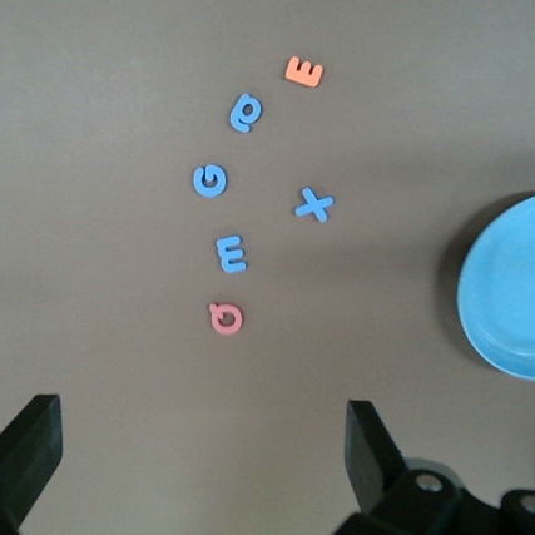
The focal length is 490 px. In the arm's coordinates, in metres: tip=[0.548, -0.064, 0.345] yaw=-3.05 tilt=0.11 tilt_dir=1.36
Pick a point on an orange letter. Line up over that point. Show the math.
Orange letter: at (298, 72)
Going straight down, the gripper lands at: (235, 236)
Error right in the picture ~ 0.064 m
Error up in the picture ~ 0.159 m
Picture right, in the arm's axes = (cos(yaw), sin(yaw)) = (cos(-3.05), sin(-3.05)) = (-0.996, -0.091)
Picture up, in the arm's axes = (-sin(yaw), cos(yaw)) = (0.091, -0.996)
Move = error right * picture right + error up * picture up = 0.064 * (-0.996, -0.091) + 0.159 * (0.091, -0.996) = (-0.049, -0.164) m
Target = tip + move = (0.548, -0.064) + (-0.049, -0.164) = (0.499, -0.228) m
Distance to move = sqrt((-0.049)**2 + (-0.164)**2) = 0.171 m
Lined up already (within 0.02 m)? 0.171 >= 0.02, so no
